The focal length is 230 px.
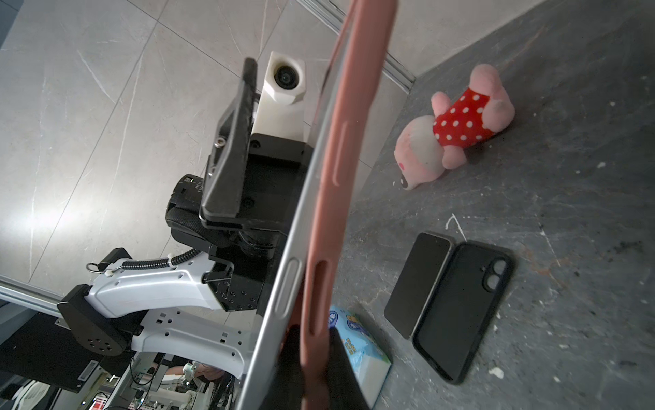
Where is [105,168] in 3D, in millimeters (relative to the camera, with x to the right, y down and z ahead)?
(-540, -87, 589)

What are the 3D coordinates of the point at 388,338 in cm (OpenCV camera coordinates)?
(11.5, 19.5, 35.9)

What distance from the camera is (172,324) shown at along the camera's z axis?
37.4 centimetres

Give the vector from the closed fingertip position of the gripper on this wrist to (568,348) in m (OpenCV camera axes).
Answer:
(0.211, 0.060, 0.096)

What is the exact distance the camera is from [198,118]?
629 millimetres

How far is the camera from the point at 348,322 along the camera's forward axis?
394mm

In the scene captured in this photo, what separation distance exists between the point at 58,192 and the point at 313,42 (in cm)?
77.3

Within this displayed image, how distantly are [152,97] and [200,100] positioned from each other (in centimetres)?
11.5

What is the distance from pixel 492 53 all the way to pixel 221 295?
0.60m

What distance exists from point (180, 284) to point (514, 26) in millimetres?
664

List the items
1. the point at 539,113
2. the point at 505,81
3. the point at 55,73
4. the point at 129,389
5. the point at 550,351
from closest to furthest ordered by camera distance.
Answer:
1. the point at 550,351
2. the point at 539,113
3. the point at 505,81
4. the point at 55,73
5. the point at 129,389

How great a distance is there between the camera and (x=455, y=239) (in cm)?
33.3

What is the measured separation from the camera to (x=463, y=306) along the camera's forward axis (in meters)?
0.28

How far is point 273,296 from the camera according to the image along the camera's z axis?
73mm

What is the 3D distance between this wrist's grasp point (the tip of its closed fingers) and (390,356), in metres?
0.32

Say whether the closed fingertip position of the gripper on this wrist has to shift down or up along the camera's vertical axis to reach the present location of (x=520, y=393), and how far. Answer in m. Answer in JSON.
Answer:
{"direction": "down", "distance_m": 0.106}

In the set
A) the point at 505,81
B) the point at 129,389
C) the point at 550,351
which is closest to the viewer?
the point at 550,351

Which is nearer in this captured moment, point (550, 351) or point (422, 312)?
point (550, 351)

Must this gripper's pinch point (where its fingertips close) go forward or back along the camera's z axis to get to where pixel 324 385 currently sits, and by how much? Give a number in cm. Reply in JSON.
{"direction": "back", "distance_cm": 2.2}

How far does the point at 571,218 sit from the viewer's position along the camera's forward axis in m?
0.23

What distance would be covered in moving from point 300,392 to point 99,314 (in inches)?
15.38

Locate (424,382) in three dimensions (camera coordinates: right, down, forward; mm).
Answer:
(135, 203, 281)

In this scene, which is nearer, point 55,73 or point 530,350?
point 530,350

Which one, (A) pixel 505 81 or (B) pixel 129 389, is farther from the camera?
(B) pixel 129 389

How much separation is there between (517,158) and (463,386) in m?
0.27

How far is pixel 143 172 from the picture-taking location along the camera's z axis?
0.61 meters

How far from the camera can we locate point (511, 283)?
24.7cm
